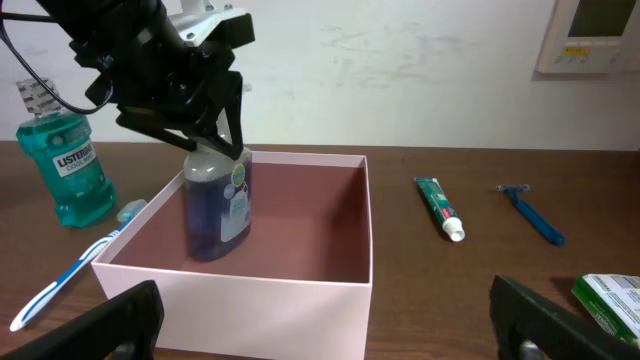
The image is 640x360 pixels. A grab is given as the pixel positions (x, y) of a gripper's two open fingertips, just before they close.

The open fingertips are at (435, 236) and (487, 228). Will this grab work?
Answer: No

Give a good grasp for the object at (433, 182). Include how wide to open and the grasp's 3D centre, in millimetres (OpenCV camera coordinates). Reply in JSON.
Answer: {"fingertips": [[414, 208], [458, 205]], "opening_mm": 63, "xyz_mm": [160, 37, 435]}

